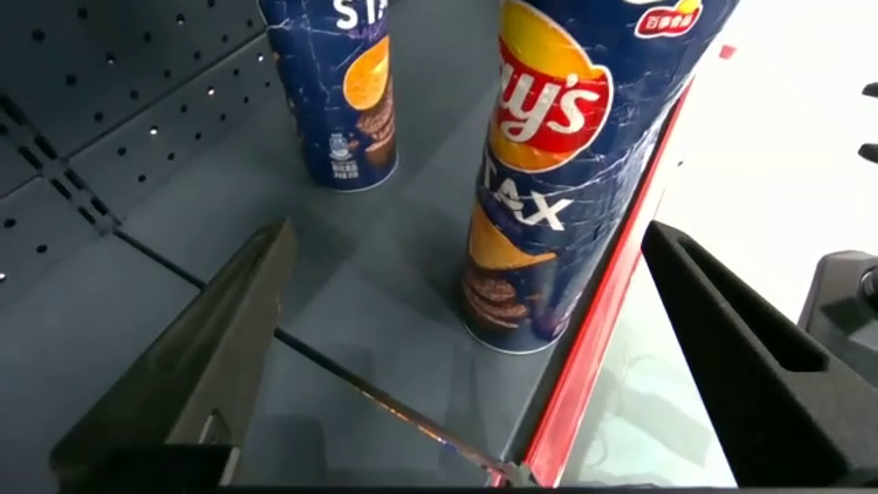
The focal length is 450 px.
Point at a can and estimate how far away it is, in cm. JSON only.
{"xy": [327, 33], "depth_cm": 22.5}
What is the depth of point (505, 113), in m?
0.14
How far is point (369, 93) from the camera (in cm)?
26.0
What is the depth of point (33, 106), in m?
0.24
